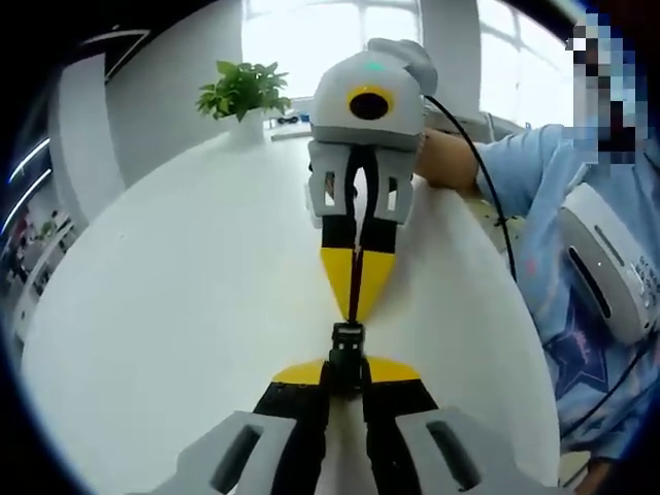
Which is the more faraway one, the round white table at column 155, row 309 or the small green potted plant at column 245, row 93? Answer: The small green potted plant.
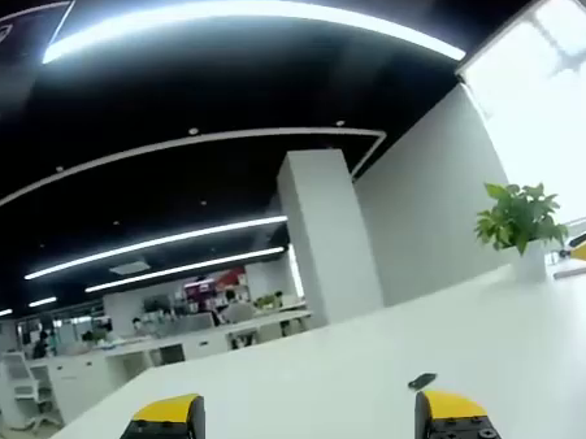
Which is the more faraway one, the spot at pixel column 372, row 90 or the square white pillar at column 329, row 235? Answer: The square white pillar at column 329, row 235.
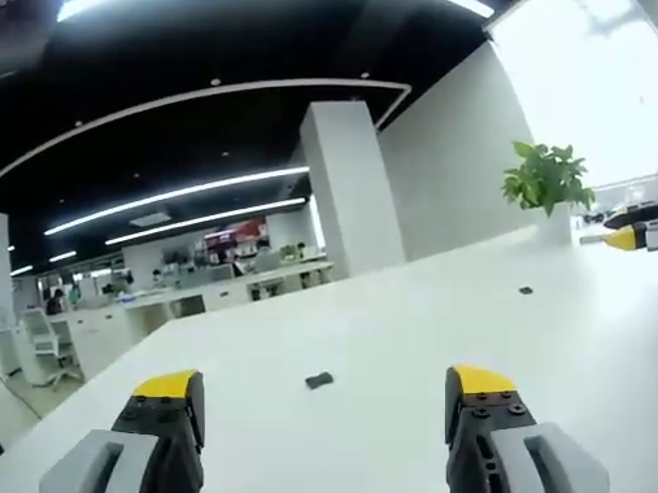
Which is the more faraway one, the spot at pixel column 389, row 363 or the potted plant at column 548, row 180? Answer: The potted plant at column 548, row 180.
